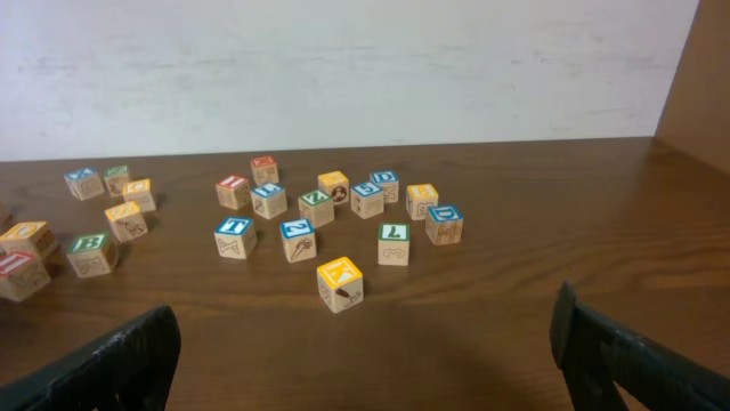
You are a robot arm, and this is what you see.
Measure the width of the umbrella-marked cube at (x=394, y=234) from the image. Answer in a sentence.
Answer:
From the image, the width of the umbrella-marked cube at (x=394, y=234) is estimated at 0.029 m.
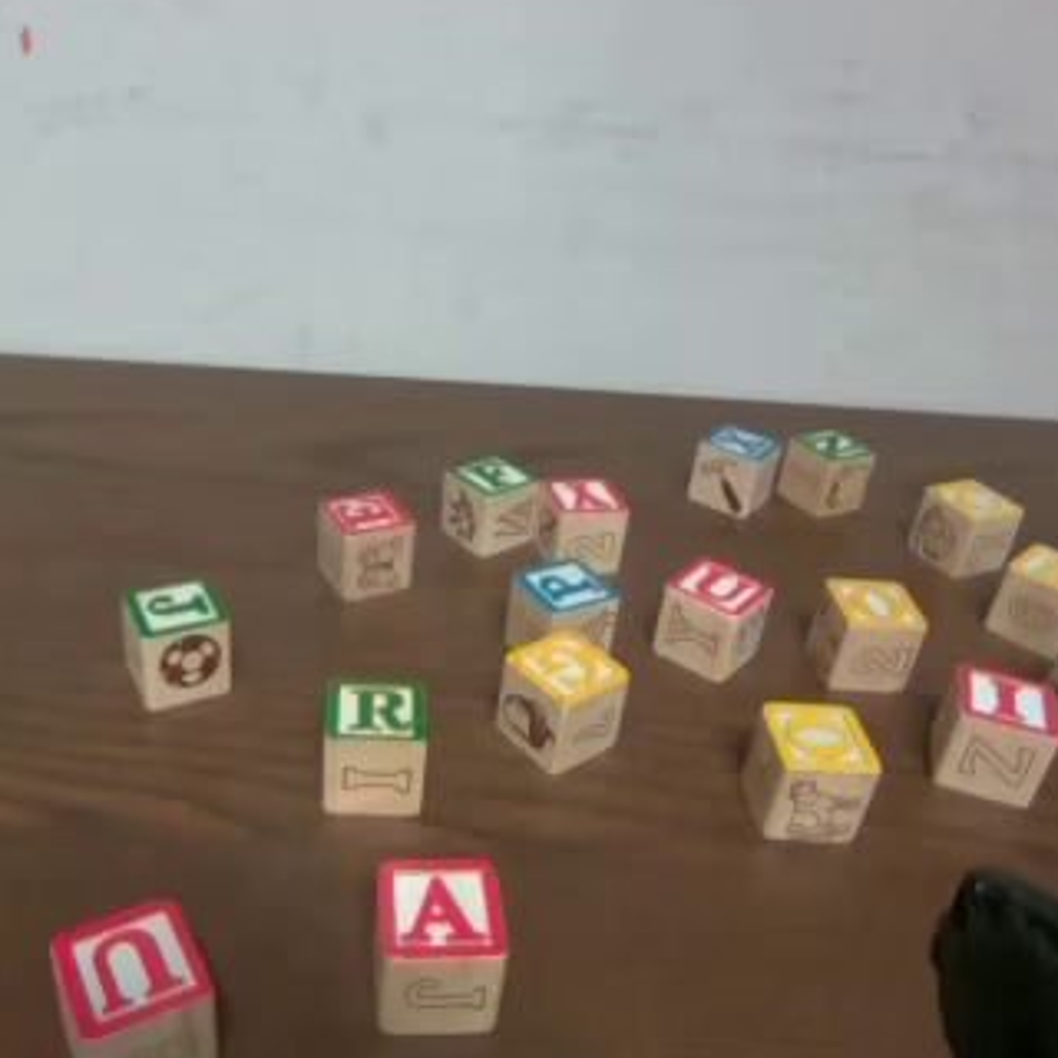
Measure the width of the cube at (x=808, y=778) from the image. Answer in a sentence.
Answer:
From the image, the width of the cube at (x=808, y=778) is estimated at 0.040 m.
